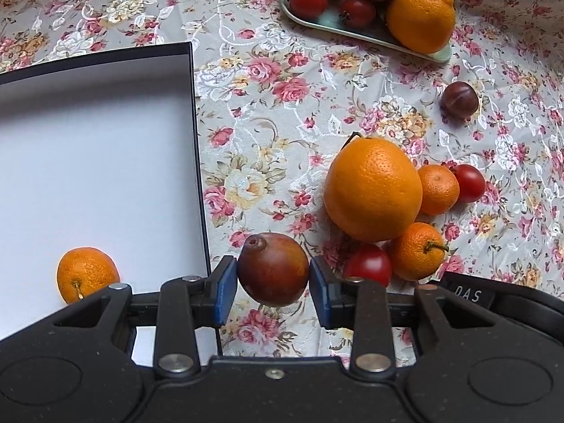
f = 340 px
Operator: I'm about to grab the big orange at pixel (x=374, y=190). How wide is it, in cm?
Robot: About 6.4 centimeters across.
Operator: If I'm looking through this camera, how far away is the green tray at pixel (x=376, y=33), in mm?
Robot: It's roughly 297 millimeters from the lens.
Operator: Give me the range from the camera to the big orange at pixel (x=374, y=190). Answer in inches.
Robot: About 7.6 inches from the camera.
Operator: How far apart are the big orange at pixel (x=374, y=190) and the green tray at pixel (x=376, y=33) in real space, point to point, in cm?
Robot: About 18.9 centimeters.
